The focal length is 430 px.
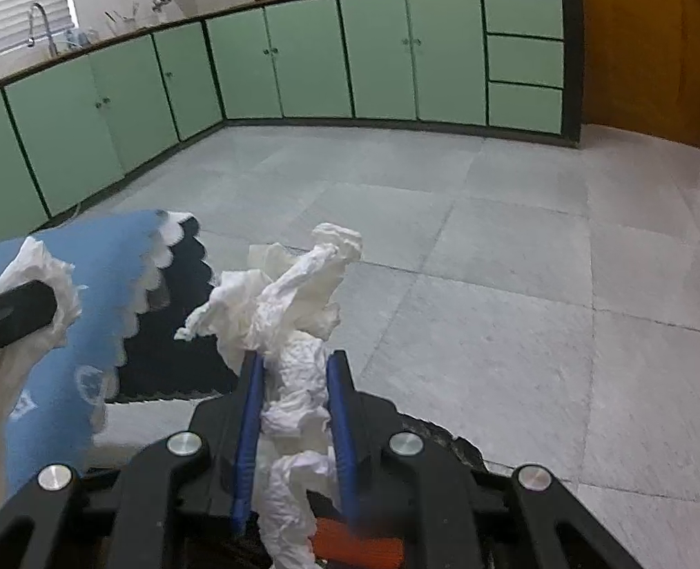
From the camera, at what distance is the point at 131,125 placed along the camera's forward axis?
1.875 m

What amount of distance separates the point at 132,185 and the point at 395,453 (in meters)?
2.227

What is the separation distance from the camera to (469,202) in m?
1.412

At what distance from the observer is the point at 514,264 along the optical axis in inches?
44.01

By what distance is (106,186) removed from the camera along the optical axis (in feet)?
5.999

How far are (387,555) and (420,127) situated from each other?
77.36 inches

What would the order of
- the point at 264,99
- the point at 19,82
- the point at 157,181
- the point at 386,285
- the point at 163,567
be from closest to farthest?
the point at 163,567
the point at 386,285
the point at 19,82
the point at 157,181
the point at 264,99

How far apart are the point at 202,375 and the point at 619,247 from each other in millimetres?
1211

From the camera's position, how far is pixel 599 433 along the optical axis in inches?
26.76

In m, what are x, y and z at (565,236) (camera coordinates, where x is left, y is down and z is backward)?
(-0.679, -0.139, -1.194)

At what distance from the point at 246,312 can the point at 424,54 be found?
2.021 m

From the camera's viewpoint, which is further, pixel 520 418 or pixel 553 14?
pixel 553 14

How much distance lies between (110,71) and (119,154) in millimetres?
443

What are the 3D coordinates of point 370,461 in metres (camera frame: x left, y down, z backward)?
(-0.005, 0.035, -0.079)

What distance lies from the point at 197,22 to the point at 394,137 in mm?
1401

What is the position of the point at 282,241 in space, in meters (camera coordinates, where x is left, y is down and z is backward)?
(0.214, -0.138, -1.335)

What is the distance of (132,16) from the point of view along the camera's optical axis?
210.0 centimetres

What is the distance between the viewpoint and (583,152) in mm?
1697

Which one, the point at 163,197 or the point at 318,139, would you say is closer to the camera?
the point at 163,197

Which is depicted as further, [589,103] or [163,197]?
[589,103]

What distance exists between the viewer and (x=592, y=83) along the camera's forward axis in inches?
74.26

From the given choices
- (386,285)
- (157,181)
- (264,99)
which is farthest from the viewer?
(264,99)

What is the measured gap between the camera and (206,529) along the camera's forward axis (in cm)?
6.4
